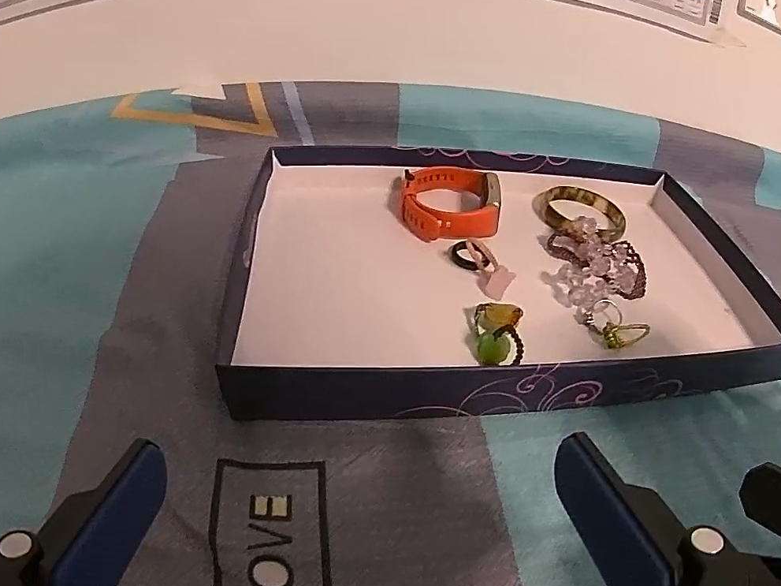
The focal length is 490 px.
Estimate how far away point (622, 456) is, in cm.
17.1
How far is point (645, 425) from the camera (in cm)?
18.1
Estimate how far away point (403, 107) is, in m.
0.37
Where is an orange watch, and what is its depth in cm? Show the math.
Pixel: (431, 223)
Endpoints: (400, 203), (500, 203)
Apparent size = 500 - 400 = 100 px
Actual size ≈ 5.7 cm
Depth = focal length · actual size / apparent size = 490 · 5.7 / 100 = 27.9 cm
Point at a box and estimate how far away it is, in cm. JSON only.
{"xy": [344, 312], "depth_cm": 22.6}
